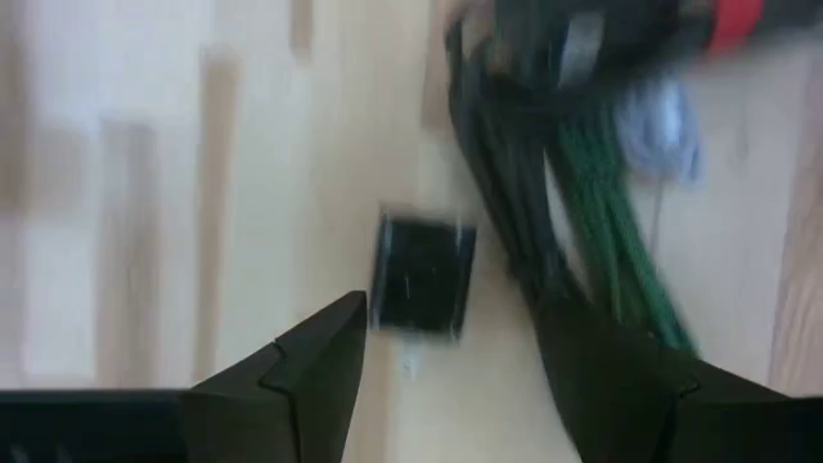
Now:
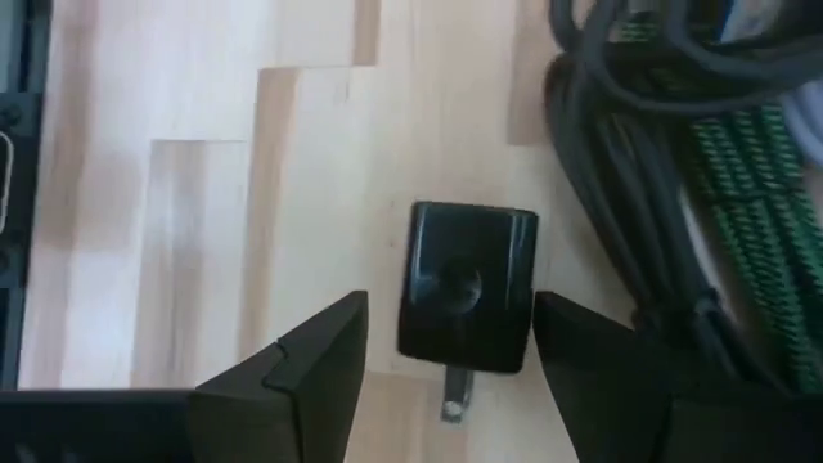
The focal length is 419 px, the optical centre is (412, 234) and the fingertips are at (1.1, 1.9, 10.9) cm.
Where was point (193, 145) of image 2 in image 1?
[141, 125]
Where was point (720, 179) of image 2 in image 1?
[571, 162]
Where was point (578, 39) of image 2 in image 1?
[464, 67]
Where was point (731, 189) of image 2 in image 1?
[577, 168]
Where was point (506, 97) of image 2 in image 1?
[420, 88]
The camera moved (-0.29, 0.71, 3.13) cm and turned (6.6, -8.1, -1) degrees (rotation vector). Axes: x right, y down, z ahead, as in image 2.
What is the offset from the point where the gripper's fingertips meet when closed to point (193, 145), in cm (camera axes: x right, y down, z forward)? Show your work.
In image 1: (141, 125)
Lens distortion: small
Without the rotation = (141, 125) rotated by (-6.6, 8.1, 1) degrees = (225, 178)
Parallax in y = 178 - 145 = 33 px
Pixels from centre = 178 - 234 = -56 px
Depth = (focal length * move down - pixels from centre * move ahead) / parallax = (419 * 0.71 - (-56) * 3.13) / 33 = (297.49 - (-175.28)) / 33 = 472.77 / 33 = 14.3 cm
Right of the camera = (x - centre x) * depth / focal length = (193 - 412) * 14.3 / 419 = -7.5 cm
Down from the camera = (y - centre y) * depth / focal length = (145 - 234) * 14.3 / 419 = -3.0 cm
From the fingertips = (right, down, depth) - fingertips = (-7.5, -3.0, 14.3) - (1.1, 1.9, 10.9) = (-8.6, -4.9, 3.4) cm
Is that point where the fingertips would close? no
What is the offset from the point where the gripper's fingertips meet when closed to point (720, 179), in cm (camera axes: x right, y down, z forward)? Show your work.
In image 1: (571, 162)
Lens distortion: small
Without the rotation = (571, 162) rotated by (-6.6, 8.1, 1) degrees = (641, 211)
Parallax in x = 641 - 720 = -79 px
Pixels from centre = 641 - 412 = 229 px
Depth = (focal length * move right - pixels from centre * move ahead) / parallax = (419 * (-0.29) - 229 * 3.13) / (-79) = (-121.51 - 716.77) / (-79) = -838.28 / (-79) = 10.6 cm
Right of the camera = (x - centre x) * depth / focal length = (720 - 412) * 10.6 / 419 = 7.8 cm
Down from the camera = (y - centre y) * depth / focal length = (179 - 234) * 10.6 / 419 = -1.4 cm
From the fingertips = (right, down, depth) - fingertips = (7.8, -1.4, 10.6) - (1.1, 1.9, 10.9) = (6.7, -3.3, -0.3) cm
Is that point where the fingertips would close? no
